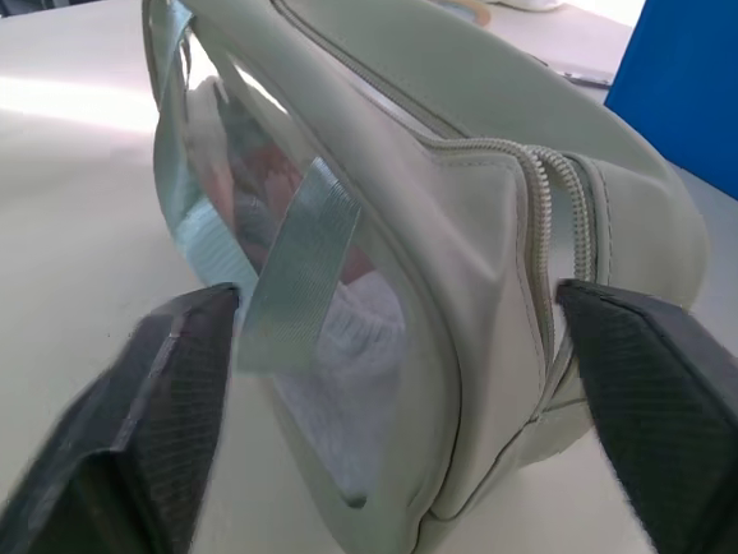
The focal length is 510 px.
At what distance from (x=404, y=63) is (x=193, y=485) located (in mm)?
131

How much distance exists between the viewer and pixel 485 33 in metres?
0.157

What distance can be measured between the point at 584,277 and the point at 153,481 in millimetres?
91

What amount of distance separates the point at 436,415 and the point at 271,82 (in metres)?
0.086

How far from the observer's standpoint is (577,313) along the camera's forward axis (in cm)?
9.5

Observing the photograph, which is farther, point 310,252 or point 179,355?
point 310,252

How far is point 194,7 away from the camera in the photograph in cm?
14.7

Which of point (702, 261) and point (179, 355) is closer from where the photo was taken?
point (179, 355)

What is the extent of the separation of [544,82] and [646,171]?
0.045 meters

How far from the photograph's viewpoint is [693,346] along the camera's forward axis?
0.228 feet

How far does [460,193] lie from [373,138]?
2.2cm

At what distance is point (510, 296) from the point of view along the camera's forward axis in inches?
3.82

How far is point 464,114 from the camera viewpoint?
145 mm

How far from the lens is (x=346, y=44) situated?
6.33 inches

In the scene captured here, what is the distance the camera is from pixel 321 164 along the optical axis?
11.1 centimetres

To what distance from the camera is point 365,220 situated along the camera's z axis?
10.1cm

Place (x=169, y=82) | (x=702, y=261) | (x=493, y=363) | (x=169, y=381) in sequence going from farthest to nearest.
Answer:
(x=169, y=82)
(x=702, y=261)
(x=493, y=363)
(x=169, y=381)

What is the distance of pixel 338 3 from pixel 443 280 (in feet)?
0.405

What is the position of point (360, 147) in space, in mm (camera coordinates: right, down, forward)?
(-2, -27, 105)

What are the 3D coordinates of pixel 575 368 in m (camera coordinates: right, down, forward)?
(0.048, 0.021, 0.119)

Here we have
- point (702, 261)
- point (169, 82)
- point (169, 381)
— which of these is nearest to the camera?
point (169, 381)

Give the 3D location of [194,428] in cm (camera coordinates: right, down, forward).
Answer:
(-2.5, 2.2, 7.2)

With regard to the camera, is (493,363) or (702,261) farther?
(702,261)
